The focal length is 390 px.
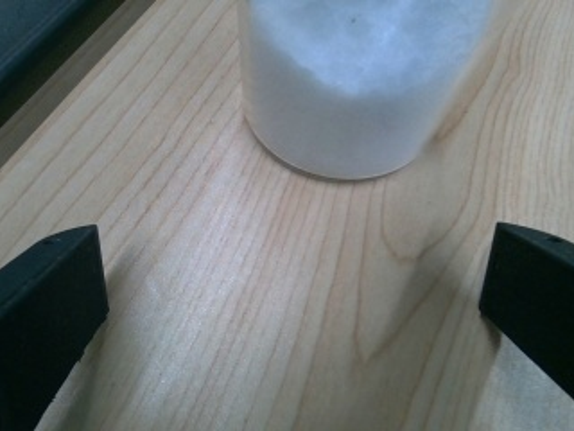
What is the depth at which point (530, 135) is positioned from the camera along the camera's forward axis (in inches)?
5.82

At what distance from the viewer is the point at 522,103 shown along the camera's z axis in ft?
0.508

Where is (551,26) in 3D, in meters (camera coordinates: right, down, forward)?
(0.113, -0.081, 0.177)

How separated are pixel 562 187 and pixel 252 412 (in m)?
0.124

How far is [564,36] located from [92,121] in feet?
0.641

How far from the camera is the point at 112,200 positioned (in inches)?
4.88

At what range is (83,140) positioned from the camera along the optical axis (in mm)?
133

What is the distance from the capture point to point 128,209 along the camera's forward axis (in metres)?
0.123

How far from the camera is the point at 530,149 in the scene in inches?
5.70

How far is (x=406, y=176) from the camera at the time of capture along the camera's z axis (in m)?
0.136

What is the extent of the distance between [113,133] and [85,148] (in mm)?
11

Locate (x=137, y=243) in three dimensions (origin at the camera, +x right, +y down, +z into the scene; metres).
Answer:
(-0.047, 0.009, 0.118)

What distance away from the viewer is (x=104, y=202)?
0.123m
